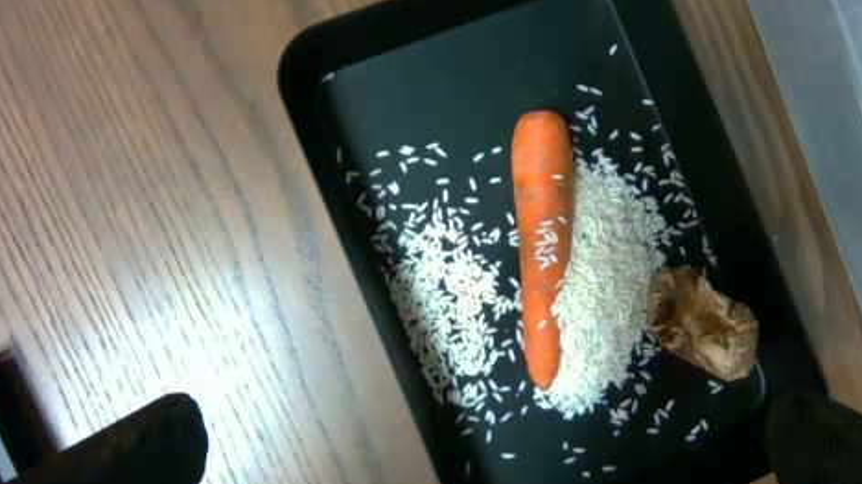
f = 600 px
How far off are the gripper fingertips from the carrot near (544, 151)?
Straight-line range from the fingertips to the carrot: 0.206 m.
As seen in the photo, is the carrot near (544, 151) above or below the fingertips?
In the photo, the carrot near (544, 151) is above the fingertips.
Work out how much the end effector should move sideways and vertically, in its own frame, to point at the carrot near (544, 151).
In the gripper's frame, pointing the fingers straight at the carrot near (544, 151) calls for a shift of 0.027 m right and 0.030 m down.
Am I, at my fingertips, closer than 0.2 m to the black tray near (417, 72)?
No
